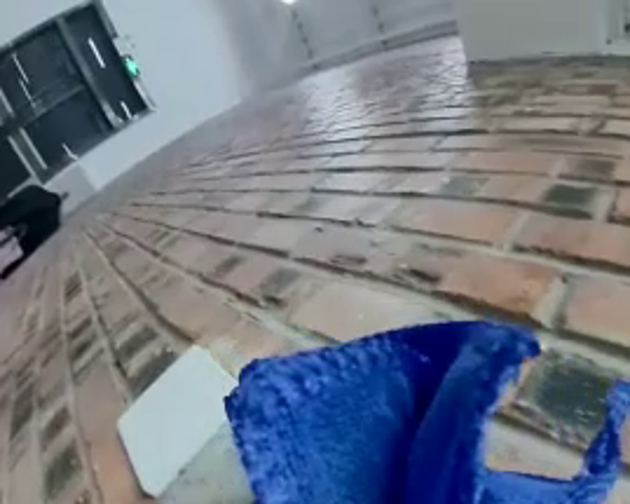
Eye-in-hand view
Q: From this vantage point, how far off is pixel (218,45), in meters?
A: 4.51
Q: From this vantage point, how far off is pixel (148,118), in meters?
A: 4.41
Q: From this vantage point, how far off is pixel (359,45), in meters?
A: 3.92
Q: From this vantage point, how far off is pixel (483,139), in meters?
A: 0.40
Q: From this vantage point, how far off is pixel (572,113), in meters?
A: 0.38
Q: From this vantage point, how far off is pixel (127,125), in meters?
A: 4.32
